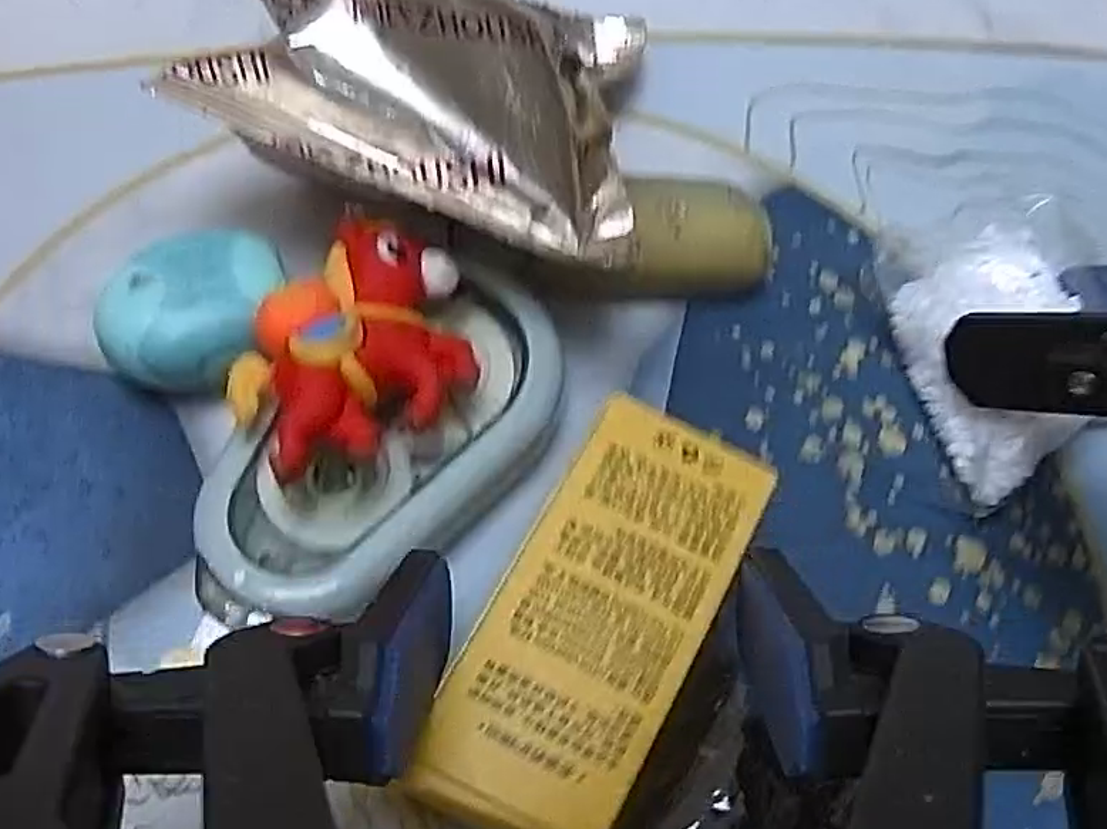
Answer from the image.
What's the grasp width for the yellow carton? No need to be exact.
Maybe 3 centimetres.
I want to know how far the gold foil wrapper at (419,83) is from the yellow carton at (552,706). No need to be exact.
Close to 12 centimetres.
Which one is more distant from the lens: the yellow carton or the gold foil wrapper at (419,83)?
The more distant is the gold foil wrapper.
